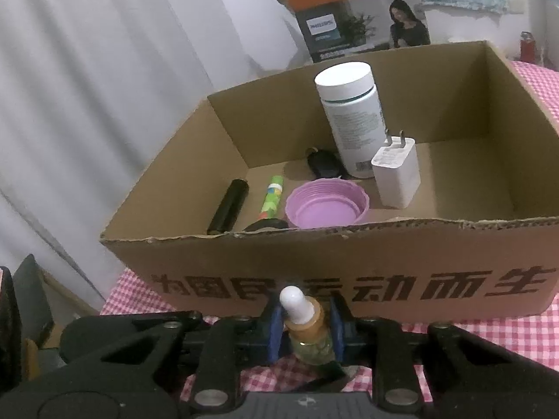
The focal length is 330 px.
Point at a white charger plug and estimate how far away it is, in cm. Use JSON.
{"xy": [397, 177], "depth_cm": 24.2}
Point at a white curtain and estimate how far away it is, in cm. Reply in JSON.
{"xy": [70, 103], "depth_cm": 81.9}
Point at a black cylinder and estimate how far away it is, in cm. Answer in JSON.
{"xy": [229, 212], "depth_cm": 31.6}
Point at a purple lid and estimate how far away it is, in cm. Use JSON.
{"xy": [327, 212], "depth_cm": 27.9}
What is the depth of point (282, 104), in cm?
31.5
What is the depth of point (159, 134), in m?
1.157
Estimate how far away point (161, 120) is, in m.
1.146
